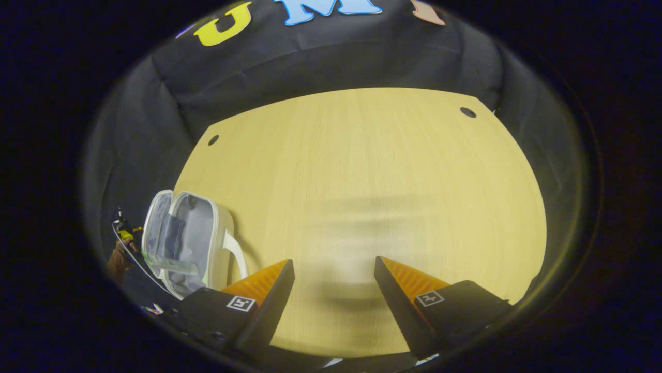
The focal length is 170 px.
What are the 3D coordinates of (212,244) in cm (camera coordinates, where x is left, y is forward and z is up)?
(19.3, 20.7, -9.8)

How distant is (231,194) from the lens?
1.103 ft

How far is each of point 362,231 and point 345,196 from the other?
72 millimetres

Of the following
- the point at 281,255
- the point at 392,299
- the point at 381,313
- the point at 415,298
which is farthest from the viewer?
the point at 281,255

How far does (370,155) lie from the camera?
30.0 centimetres

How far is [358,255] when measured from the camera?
222 millimetres

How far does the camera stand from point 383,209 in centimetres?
24.7

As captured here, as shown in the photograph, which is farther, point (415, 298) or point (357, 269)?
point (357, 269)

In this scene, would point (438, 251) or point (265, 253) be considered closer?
point (438, 251)

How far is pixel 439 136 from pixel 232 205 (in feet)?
1.59

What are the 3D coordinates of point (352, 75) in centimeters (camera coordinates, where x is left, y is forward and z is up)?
(-8.3, 48.7, 50.0)

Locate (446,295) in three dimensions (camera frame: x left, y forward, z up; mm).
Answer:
(-69, 62, -71)

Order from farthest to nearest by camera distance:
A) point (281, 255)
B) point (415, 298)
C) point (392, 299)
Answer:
point (281, 255)
point (392, 299)
point (415, 298)

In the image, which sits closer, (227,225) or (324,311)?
(324,311)

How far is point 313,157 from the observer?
0.33m

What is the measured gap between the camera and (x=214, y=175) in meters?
0.39

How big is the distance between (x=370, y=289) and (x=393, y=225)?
0.373 feet

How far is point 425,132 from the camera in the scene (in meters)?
0.30

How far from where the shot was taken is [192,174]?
0.44 metres

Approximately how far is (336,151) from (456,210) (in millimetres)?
254

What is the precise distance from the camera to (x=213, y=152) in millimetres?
458

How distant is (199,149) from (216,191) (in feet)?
1.18

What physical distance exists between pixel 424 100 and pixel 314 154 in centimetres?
37.1
